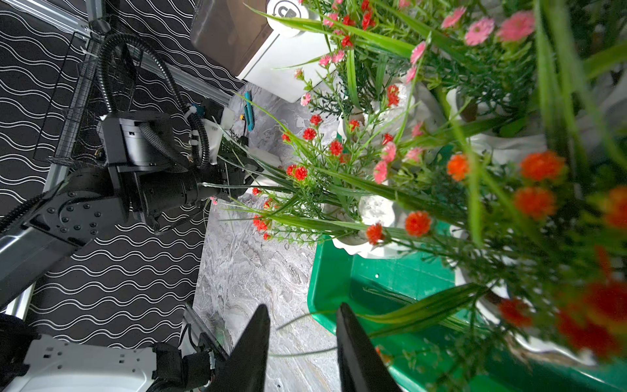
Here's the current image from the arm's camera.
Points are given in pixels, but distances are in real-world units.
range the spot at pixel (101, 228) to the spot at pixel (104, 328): 58 cm
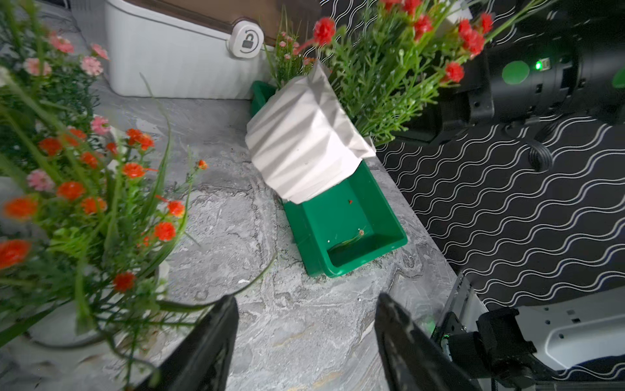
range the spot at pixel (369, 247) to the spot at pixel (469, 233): 39 cm
